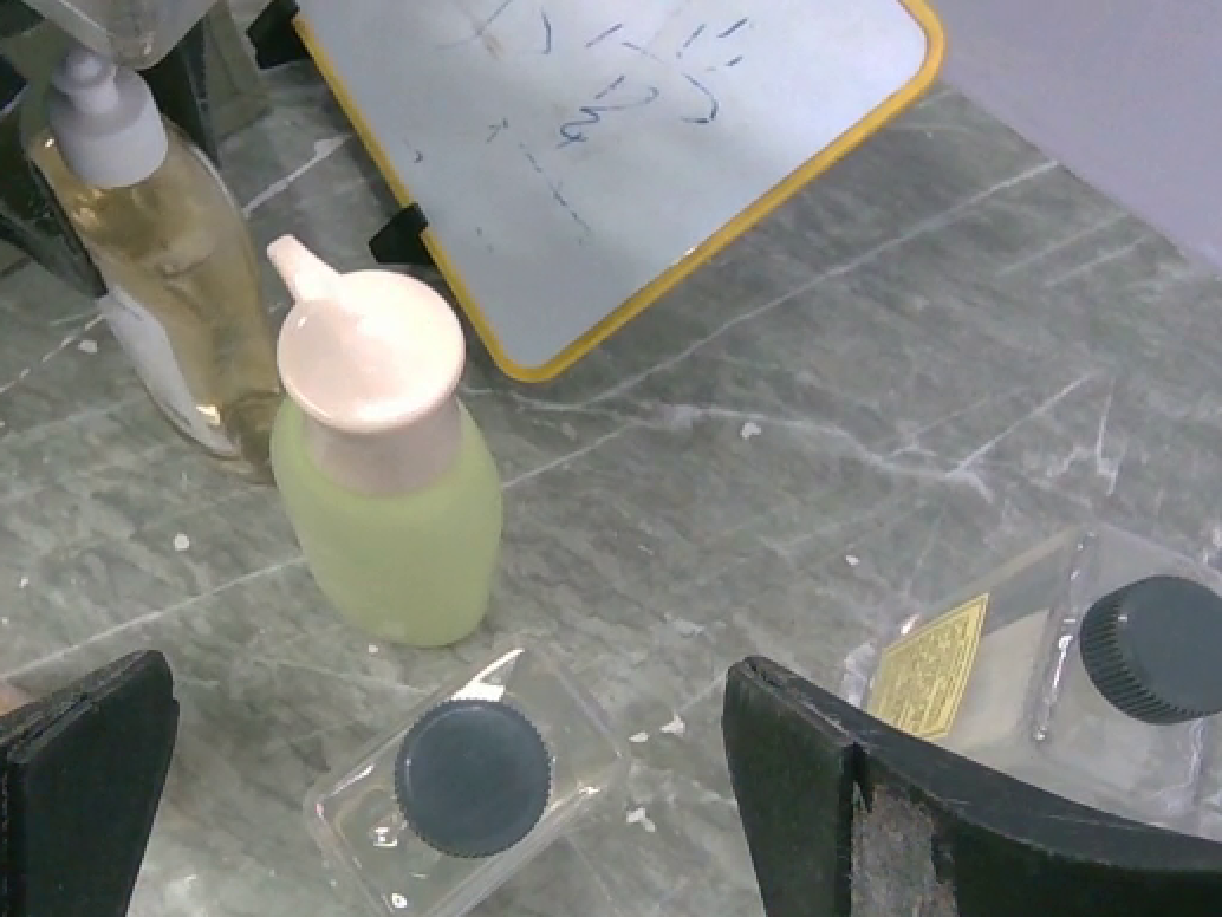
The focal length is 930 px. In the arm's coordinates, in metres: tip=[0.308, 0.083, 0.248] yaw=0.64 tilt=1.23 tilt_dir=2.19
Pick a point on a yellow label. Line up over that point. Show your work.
Yellow label: at (925, 672)
Going straight down, the gripper lands at: (457, 730)
Gap right in the image ~ 0.159 m
Gap up in the image ~ 0.035 m
Image right, in the arm's axes = (cos(yaw), sin(yaw)) = (cos(0.64), sin(0.64)) = (0.802, 0.597)
Image up, in the arm's axes = (-sin(yaw), cos(yaw)) = (-0.597, 0.802)
Move = gap right * image right + gap up * image up = 0.159 * (0.802, 0.597) + 0.035 * (-0.597, 0.802) = (0.107, 0.123) m
Target = tip + move = (0.308, 0.083) + (0.107, 0.123) = (0.415, 0.206) m
Distance to move = sqrt(0.107**2 + 0.123**2) = 0.163 m
Lined up to begin with (within 0.02 m)? 0.163 >= 0.02, so no
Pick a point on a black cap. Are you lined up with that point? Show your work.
Black cap: at (473, 762)
Going straight down, the gripper lands at: (457, 730)
Gap right in the image ~ 0.004 m
Gap up in the image ~ -0.008 m
Image right, in the arm's axes = (cos(yaw), sin(yaw)) = (cos(0.64), sin(0.64)) = (0.802, 0.597)
Image up, in the arm's axes = (-sin(yaw), cos(yaw)) = (-0.597, 0.802)
Move = gap right * image right + gap up * image up = 0.004 * (0.802, 0.597) + (-0.008) * (-0.597, 0.802) = (0.008, -0.004) m
Target = tip + move = (0.308, 0.083) + (0.008, -0.004) = (0.316, 0.079) m
Distance to move = sqrt(0.008**2 + (-0.004)**2) = 0.009 m
Lined up (within 0.02 m)? 0.009 < 0.02, so yes
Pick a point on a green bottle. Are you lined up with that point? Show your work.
Green bottle: at (384, 471)
Going straight down, the gripper lands at: (457, 730)
Gap right in the image ~ -0.021 m
Gap up in the image ~ 0.074 m
Image right, in the arm's axes = (cos(yaw), sin(yaw)) = (cos(0.64), sin(0.64)) = (0.802, 0.597)
Image up, in the arm's axes = (-sin(yaw), cos(yaw)) = (-0.597, 0.802)
Move = gap right * image right + gap up * image up = -0.021 * (0.802, 0.597) + 0.074 * (-0.597, 0.802) = (-0.061, 0.047) m
Target = tip + move = (0.308, 0.083) + (-0.061, 0.047) = (0.247, 0.130) m
Distance to move = sqrt((-0.061)**2 + 0.047**2) = 0.077 m
Lined up (within 0.02 m)? 0.077 >= 0.02, so no
